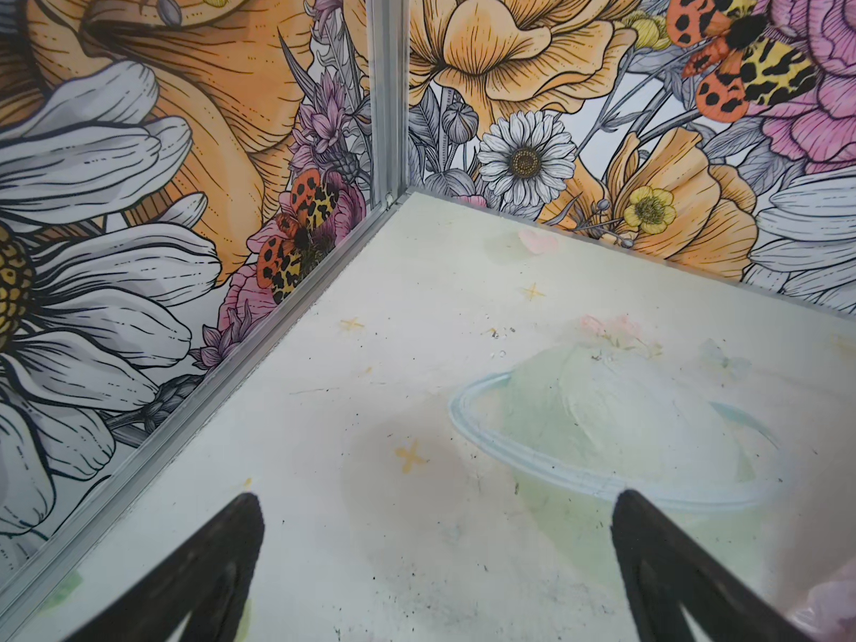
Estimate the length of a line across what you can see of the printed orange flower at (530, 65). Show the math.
Real size ≈ 24.8 cm
Opposite edges: (409, 65), (618, 65)
Apparent size = 618 - 409 = 209 px
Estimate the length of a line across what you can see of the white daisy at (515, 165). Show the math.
Real size ≈ 12.4 cm
Opposite edges: (480, 165), (573, 165)
Apparent size = 573 - 480 = 93 px
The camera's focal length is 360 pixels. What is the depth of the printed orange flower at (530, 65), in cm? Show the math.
Depth = focal length × real size / apparent size = 360 × 24.8 / 209 = 42.7 cm
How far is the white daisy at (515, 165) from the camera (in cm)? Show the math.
Depth = focal length × real size / apparent size = 360 × 12.4 / 93 = 48.0 cm
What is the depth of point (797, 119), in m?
0.356
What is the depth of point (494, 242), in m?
0.456
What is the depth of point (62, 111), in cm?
19.5
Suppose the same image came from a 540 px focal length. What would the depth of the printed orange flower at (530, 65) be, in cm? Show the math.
Depth = focal length × real size / apparent size = 540 × 24.8 / 209 = 64.1 cm
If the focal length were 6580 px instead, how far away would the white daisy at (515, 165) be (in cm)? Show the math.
Depth = focal length × real size / apparent size = 6580 × 12.4 / 93 = 877.3 cm
